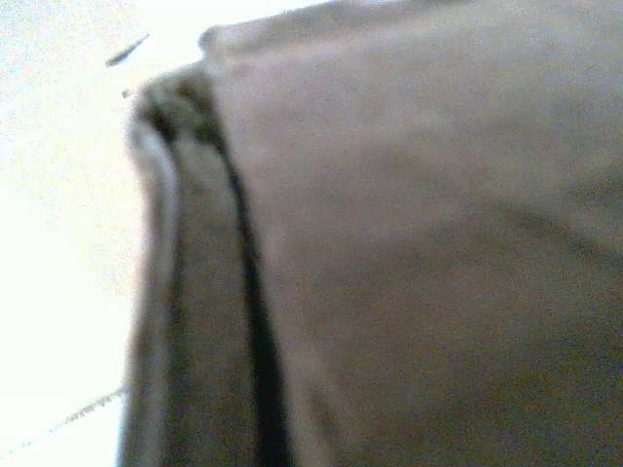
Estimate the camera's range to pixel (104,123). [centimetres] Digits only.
24.8
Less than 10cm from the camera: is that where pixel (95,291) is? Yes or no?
no
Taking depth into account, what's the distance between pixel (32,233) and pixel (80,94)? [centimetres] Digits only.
11.1
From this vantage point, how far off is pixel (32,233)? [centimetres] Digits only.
21.5
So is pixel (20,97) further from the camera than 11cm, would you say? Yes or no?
yes
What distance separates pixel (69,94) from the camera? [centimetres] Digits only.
26.7
